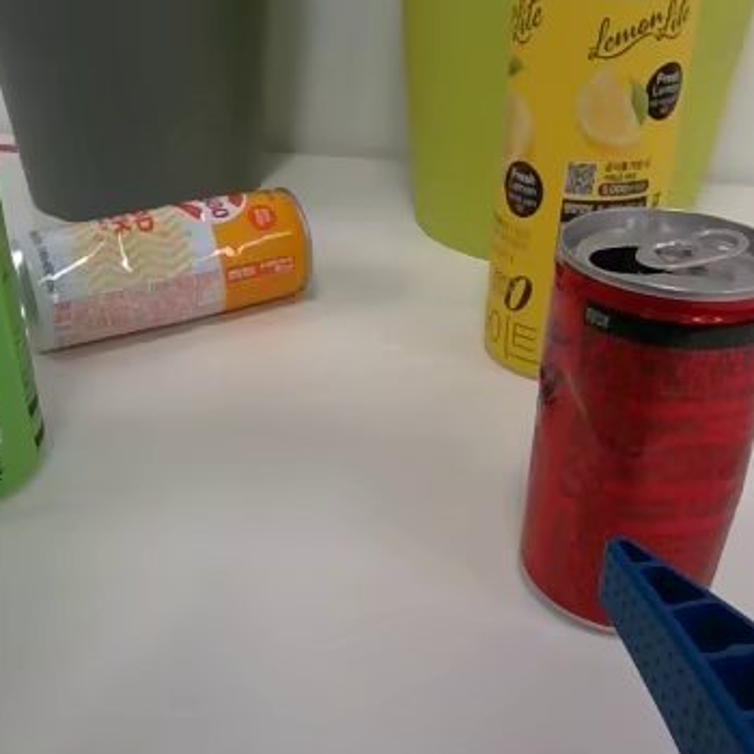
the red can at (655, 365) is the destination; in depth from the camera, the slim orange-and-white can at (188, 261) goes closer
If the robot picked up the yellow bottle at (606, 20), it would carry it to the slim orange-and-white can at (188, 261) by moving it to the left in the frame.
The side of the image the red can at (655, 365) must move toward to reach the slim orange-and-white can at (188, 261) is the left.
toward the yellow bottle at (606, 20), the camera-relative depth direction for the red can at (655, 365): farther
